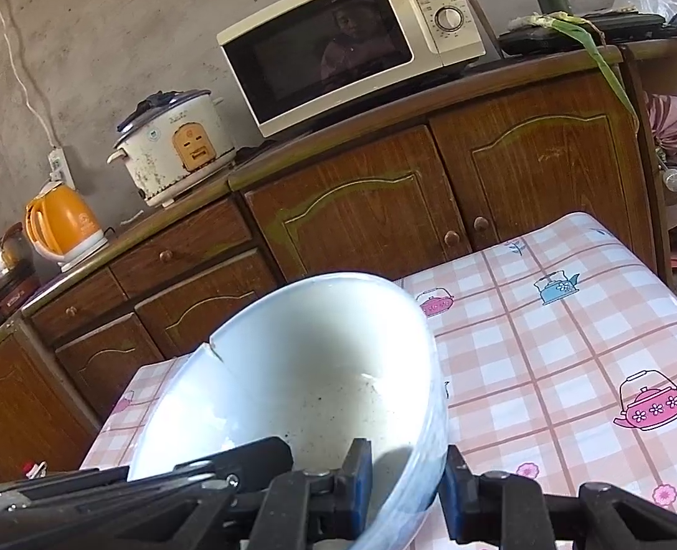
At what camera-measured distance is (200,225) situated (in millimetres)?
928

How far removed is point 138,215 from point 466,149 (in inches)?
40.55

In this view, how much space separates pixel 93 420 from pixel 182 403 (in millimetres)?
1310

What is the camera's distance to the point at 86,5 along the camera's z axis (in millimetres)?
1176

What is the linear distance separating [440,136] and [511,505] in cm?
77.4

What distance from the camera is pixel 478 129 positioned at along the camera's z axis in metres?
0.759

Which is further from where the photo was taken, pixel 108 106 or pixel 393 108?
pixel 108 106

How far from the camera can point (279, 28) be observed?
0.802 meters

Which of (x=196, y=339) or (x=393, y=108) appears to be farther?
(x=196, y=339)

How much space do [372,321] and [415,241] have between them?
2.365 feet

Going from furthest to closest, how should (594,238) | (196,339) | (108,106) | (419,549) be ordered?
(108,106) > (196,339) > (594,238) > (419,549)

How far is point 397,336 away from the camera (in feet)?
0.497

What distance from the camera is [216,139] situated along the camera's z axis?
1.077m

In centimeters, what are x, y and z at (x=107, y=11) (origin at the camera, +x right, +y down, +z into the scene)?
(-76.0, -86.7, 118.5)

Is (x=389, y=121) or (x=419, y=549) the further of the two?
(x=389, y=121)

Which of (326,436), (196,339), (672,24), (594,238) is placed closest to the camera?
(326,436)

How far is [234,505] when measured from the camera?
8.4 cm

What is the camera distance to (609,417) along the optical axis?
0.331m

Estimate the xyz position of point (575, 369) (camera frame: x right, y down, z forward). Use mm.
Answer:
(229, 87, 400)

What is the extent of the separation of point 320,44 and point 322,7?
0.075m

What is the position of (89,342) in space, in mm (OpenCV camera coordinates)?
(-670, 156, 1105)

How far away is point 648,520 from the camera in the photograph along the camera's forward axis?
0.059m

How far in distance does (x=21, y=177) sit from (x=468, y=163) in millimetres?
1618
